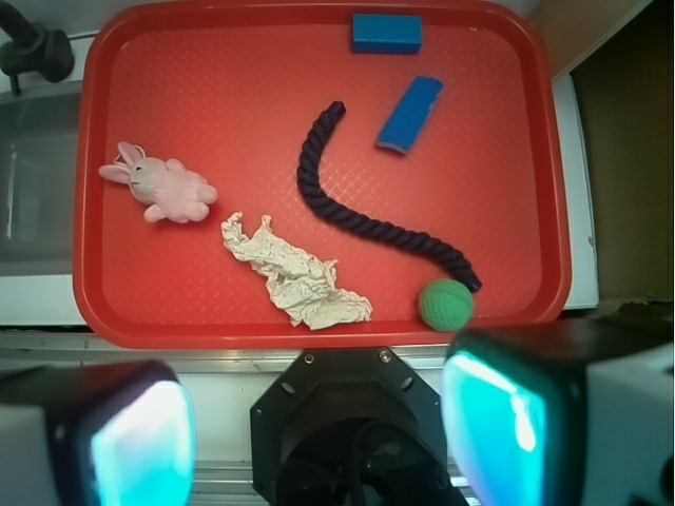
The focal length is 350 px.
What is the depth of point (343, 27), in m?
0.30
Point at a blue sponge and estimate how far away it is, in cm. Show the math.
Position in the image: (410, 115)
Endpoints: (391, 149), (430, 77)
Span in pixels = √((430 - 391)² + (149 - 77)²) = 82 px
Real span ≈ 6.9 cm
Distance = focal length · real span / span in pixels = 350 · 6.9 / 82 = 29.5 cm
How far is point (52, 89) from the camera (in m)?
0.29
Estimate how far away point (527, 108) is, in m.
0.30
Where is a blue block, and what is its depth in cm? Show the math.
Position in the image: (387, 33)
Endpoints: (352, 32), (422, 35)
Span in pixels = √((422 - 352)² + (35 - 32)²) = 70 px
Real span ≈ 6.2 cm
Distance = focal length · real span / span in pixels = 350 · 6.2 / 70 = 31.0 cm
